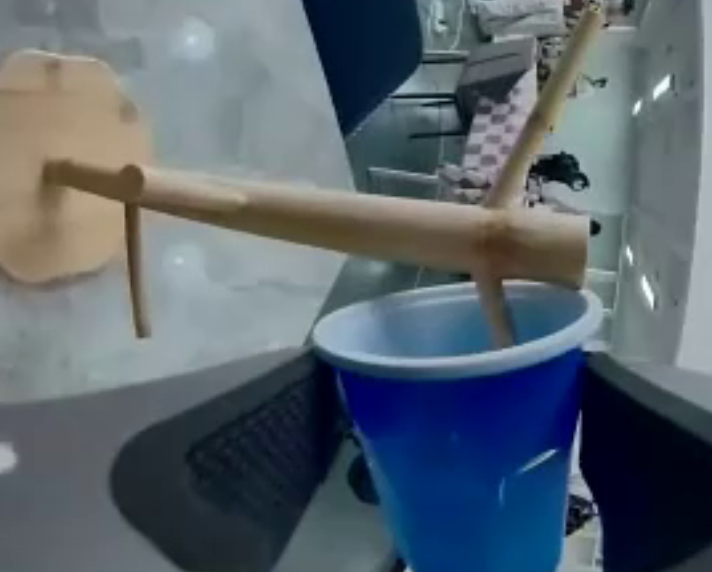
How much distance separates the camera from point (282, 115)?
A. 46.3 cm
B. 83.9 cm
A.
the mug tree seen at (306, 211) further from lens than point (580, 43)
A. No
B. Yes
B.
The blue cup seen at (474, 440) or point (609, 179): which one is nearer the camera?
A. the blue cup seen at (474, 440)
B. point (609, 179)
A.
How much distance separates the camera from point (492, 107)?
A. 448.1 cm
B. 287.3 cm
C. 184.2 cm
C.
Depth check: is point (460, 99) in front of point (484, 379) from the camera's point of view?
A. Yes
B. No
B.
